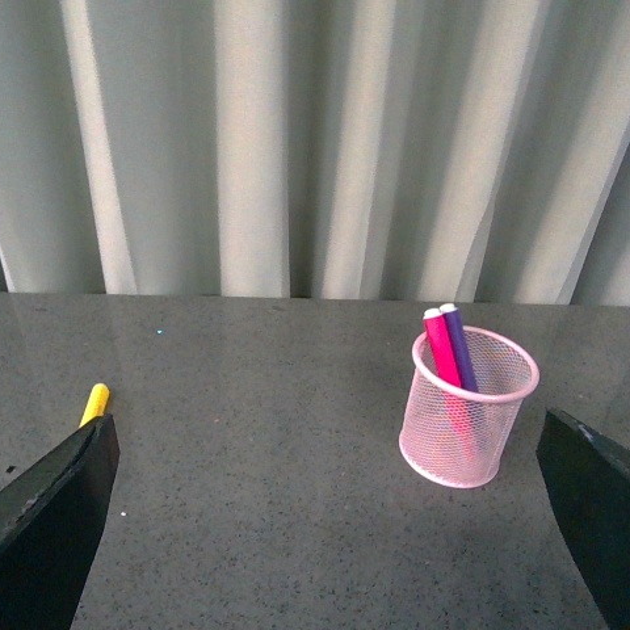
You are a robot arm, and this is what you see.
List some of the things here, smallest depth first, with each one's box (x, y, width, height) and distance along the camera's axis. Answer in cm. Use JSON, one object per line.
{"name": "purple marker", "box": [440, 303, 39, 89], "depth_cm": 37.0}
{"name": "pink marker", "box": [423, 308, 39, 79], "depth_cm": 37.1}
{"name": "pink mesh cup", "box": [399, 327, 140, 161], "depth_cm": 38.4}

